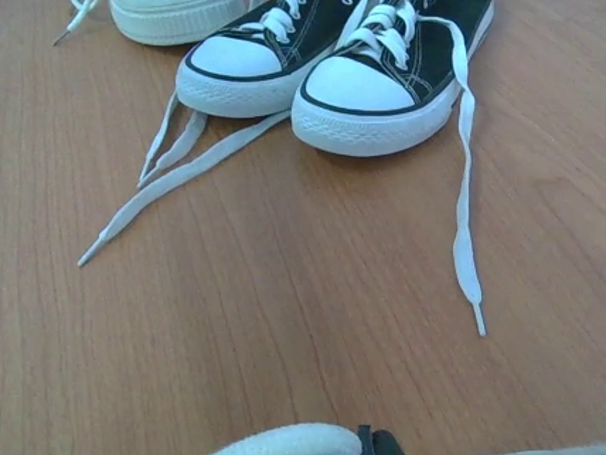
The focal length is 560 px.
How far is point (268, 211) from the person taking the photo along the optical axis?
32.7 centimetres

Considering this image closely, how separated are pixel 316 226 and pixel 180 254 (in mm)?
76

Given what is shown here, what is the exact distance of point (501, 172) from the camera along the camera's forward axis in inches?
13.41

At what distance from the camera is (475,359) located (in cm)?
24.9

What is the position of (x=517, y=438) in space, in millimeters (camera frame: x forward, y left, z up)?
(220, -90, -88)

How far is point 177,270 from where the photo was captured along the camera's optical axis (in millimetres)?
300

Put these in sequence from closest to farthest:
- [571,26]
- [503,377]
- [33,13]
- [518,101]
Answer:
[503,377]
[518,101]
[571,26]
[33,13]

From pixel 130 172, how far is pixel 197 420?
0.592 feet

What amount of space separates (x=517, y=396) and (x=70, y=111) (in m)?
0.351

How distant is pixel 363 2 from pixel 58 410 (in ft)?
1.059

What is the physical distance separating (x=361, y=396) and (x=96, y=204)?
198 millimetres

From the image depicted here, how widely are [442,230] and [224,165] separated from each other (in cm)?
14.4

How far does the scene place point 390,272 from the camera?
289 mm

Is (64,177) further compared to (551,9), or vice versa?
(551,9)

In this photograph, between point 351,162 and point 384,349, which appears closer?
point 384,349

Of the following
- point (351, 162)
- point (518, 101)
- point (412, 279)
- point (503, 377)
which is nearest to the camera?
point (503, 377)

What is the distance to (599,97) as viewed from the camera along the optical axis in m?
0.394

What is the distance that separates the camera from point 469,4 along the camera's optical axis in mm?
431

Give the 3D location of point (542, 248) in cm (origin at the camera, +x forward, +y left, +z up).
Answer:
(29.4, -13.1, -1.1)

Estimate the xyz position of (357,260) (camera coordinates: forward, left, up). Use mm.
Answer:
(297, -29, -18)

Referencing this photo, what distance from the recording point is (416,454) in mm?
219

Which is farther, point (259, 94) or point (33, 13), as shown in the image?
point (33, 13)

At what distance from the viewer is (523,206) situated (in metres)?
0.319
